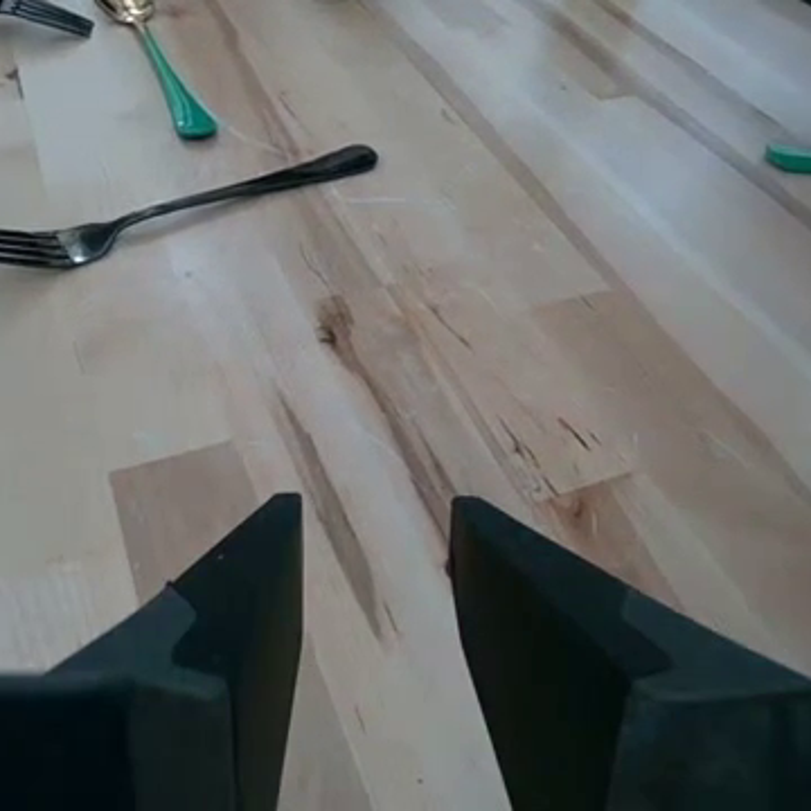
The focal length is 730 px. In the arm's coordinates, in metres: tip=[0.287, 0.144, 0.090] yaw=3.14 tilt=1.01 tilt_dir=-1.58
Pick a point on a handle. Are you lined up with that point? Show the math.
Handle: at (348, 161)
Spot straight below the gripper: (350, 720)
Offset right in the image ≈ 0.008 m
Offset up in the image ≈ 0.263 m
Image right, in the arm's axes = (cos(yaw), sin(yaw)) = (cos(3.14), sin(3.14)) = (-1.000, 0.002)
Image up, in the arm's axes = (-sin(yaw), cos(yaw)) = (-0.002, -1.000)
Move = offset right × image right + offset up × image up = 0.008 × (-1.000, 0.002) + 0.263 × (-0.002, -1.000) = (-0.009, -0.263) m
New position = tip + move = (0.287, 0.144) + (-0.009, -0.263) = (0.278, -0.119) m
Length of the move = √((-0.009)² + (-0.263)²) = 0.263 m
Lined up (within 0.02 m)? 0.263 ≥ 0.02, so no
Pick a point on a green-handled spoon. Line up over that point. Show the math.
Green-handled spoon: at (183, 102)
Spot straight below the gripper: (350, 720)
Offset right in the image ≈ -0.078 m
Offset up in the image ≈ 0.308 m
Image right, in the arm's axes = (cos(yaw), sin(yaw)) = (cos(3.14), sin(3.14)) = (-1.000, 0.002)
Image up, in the arm's axes = (-sin(yaw), cos(yaw)) = (-0.002, -1.000)
Move = offset right × image right + offset up × image up = -0.078 × (-1.000, 0.002) + 0.308 × (-0.002, -1.000) = (0.077, -0.308) m
New position = tip + move = (0.287, 0.144) + (0.077, -0.308) = (0.364, -0.164) m
Length of the move = √(0.077² + (-0.308)²) = 0.317 m
Lined up before the move (within 0.02 m)? 0.317 ≥ 0.02, so no
